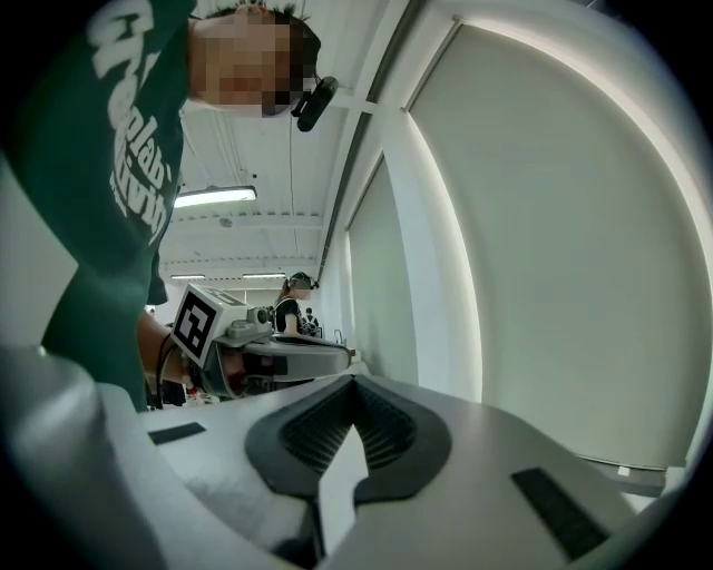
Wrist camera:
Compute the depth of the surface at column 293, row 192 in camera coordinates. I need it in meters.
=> 1.92 metres
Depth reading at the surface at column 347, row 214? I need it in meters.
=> 2.03 metres
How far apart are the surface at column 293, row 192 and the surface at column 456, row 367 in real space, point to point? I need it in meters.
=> 2.39 metres
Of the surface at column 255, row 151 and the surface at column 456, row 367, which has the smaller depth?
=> the surface at column 456, row 367
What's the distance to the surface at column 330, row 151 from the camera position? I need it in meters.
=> 1.43 metres
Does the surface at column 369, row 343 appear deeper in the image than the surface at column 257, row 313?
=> yep
